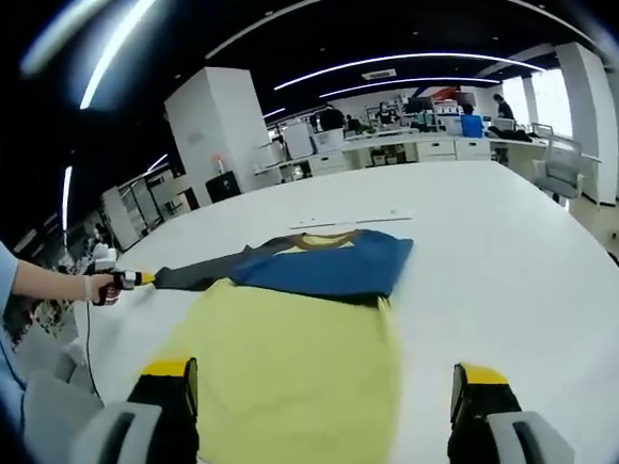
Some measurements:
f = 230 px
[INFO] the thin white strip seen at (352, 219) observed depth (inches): 20.0
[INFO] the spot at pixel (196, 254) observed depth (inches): 24.3
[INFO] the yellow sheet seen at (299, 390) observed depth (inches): 6.8
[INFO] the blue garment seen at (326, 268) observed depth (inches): 13.6
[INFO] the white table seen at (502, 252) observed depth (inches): 9.9
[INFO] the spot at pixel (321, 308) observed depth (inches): 10.7
